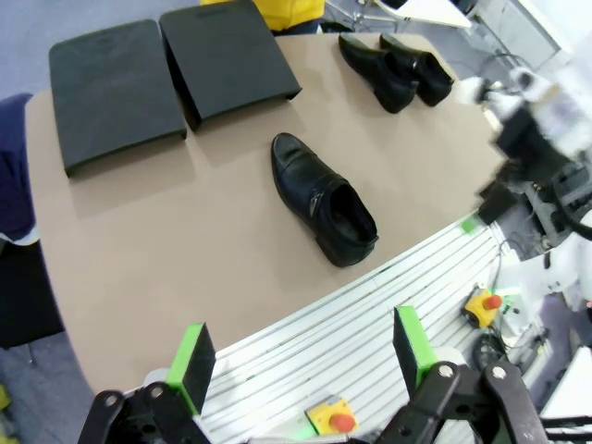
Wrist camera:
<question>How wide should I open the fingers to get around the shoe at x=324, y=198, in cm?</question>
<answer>10.2 cm</answer>
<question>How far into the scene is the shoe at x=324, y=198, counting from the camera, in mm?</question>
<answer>524 mm</answer>
